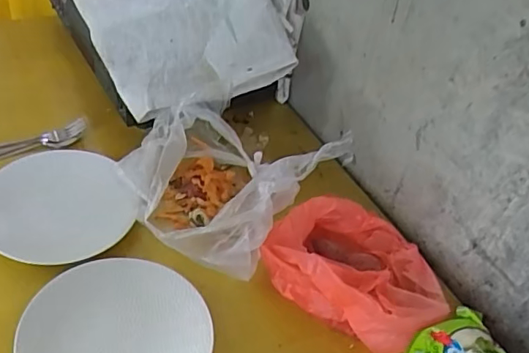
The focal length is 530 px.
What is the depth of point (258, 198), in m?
0.610
